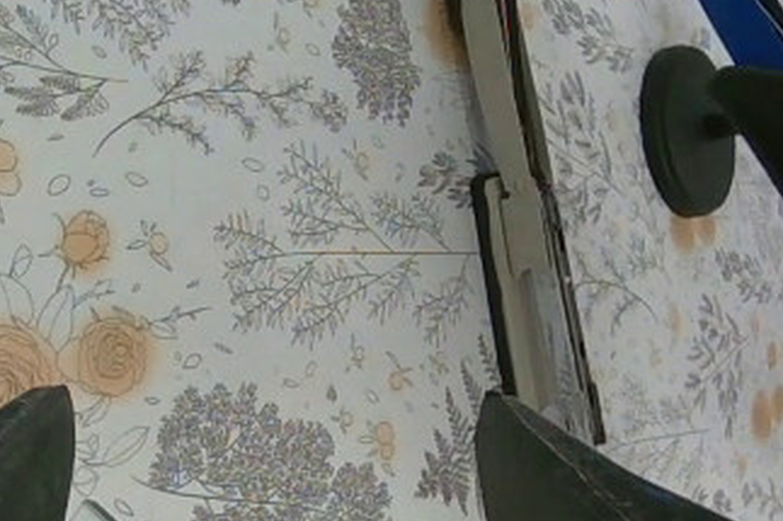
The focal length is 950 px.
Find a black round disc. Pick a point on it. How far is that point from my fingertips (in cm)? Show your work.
Where the fingertips would meet: at (275, 417), depth ≈ 14.9 cm
Black round disc: at (687, 141), depth ≈ 60.8 cm
Forward = object depth − fingertip depth = 60.8 − 14.9 = 45.9 cm
Right of the fingertips ≈ 26.0 cm
Down from the fingertips ≈ -12.1 cm
Distance = √(forward² + right² + down²) = √(45.9² + 26.0² + (-12.1)²) = 54.1 cm
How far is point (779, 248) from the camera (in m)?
0.756
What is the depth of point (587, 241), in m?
0.543
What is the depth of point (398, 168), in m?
0.429
